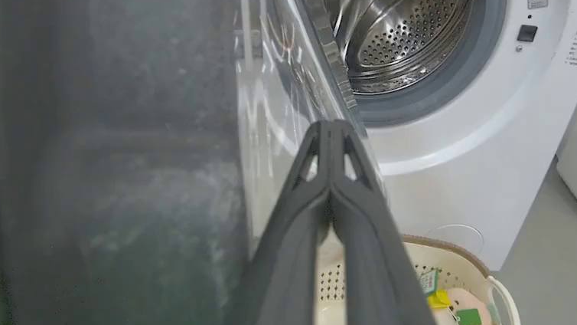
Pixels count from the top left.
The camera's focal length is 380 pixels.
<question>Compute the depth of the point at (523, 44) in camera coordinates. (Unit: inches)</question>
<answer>17.7 in.</answer>
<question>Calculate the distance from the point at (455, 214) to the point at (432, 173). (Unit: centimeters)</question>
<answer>9.8 cm.</answer>
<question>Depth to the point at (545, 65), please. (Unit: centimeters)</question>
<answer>45.1 cm.</answer>
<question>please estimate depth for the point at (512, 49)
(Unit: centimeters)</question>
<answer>45.7 cm.</answer>
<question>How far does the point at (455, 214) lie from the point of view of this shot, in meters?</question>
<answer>0.615 m.</answer>
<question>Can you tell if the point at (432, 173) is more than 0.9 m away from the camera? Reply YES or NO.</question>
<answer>NO.</answer>
